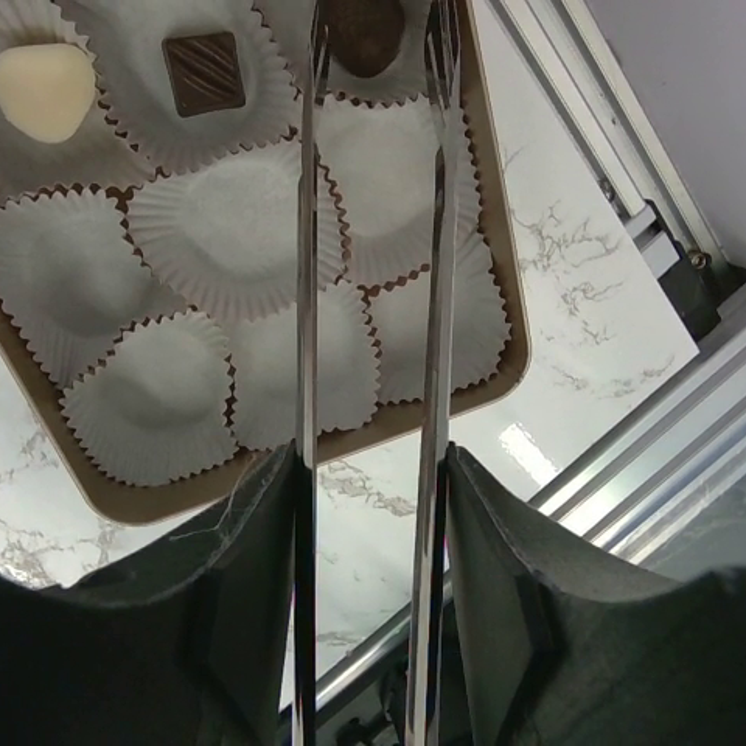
the tan box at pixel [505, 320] approach depth from fingertips: 4.2 inches
the tan box left-right relation to gripper: right
the round dark chocolate from gripper fingertips: 6.5 inches
